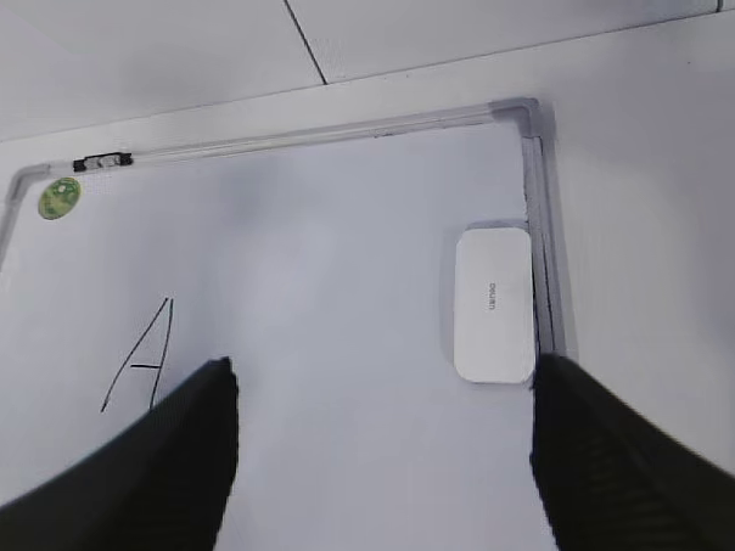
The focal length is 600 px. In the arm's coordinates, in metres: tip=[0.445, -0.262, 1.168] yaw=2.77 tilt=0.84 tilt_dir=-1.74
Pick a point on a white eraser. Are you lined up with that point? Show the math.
White eraser: at (494, 304)
Spot straight below the gripper: (477, 480)
Offset right in the image: about 0.024 m
Offset up in the image: about 0.129 m
Image right, in the arm's axes = (cos(yaw), sin(yaw)) = (cos(2.77), sin(2.77)) = (-0.932, 0.363)
Image up, in the arm's axes = (-sin(yaw), cos(yaw)) = (-0.363, -0.932)
Move = offset right * image right + offset up * image up = 0.024 * (-0.932, 0.363) + 0.129 * (-0.363, -0.932) = (-0.069, -0.112) m
New position = tip + move = (0.445, -0.262) + (-0.069, -0.112) = (0.376, -0.374) m
Length of the move = sqrt((-0.069)^2 + (-0.112)^2) = 0.132 m
Lined up (within 0.02 m)? 0.132 >= 0.02, so no
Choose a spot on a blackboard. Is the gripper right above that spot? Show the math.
Blackboard: at (360, 487)
Spot straight below the gripper: (477, 480)
Offset right in the image: about -0.091 m
Offset up in the image: about -0.002 m
Image right, in the arm's axes = (cos(yaw), sin(yaw)) = (cos(2.77), sin(2.77)) = (-0.932, 0.363)
Image up, in the arm's axes = (-sin(yaw), cos(yaw)) = (-0.363, -0.932)
Move = offset right * image right + offset up * image up = -0.091 * (-0.932, 0.363) + (-0.002) * (-0.363, -0.932) = (0.086, -0.031) m
New position = tip + move = (0.445, -0.262) + (0.086, -0.031) = (0.531, -0.293) m
Length of the move = sqrt(0.086^2 + (-0.031)^2) = 0.091 m
Lined up (within 0.02 m)? 0.091 >= 0.02, so no
